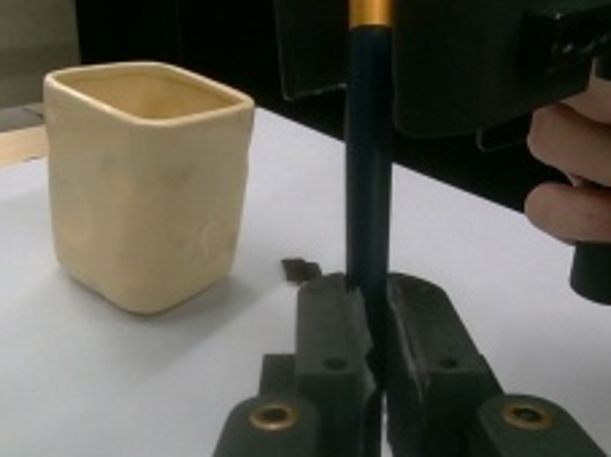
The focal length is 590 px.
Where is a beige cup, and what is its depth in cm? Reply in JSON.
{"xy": [150, 125], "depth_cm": 25.4}
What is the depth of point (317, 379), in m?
0.068
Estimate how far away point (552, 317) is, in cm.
39.7
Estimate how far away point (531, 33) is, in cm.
9.7
